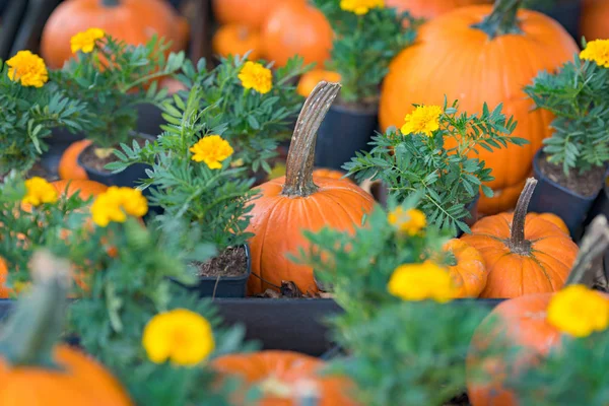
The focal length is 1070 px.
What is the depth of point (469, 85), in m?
1.316
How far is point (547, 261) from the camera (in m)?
1.115
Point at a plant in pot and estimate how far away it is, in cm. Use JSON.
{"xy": [437, 160], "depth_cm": 104.3}
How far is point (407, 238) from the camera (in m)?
0.874
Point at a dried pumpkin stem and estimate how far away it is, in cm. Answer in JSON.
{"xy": [307, 140], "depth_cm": 108.7}
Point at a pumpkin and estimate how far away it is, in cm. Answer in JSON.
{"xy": [300, 205], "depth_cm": 110.3}
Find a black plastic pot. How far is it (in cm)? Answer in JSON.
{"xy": [558, 200], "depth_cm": 126.0}
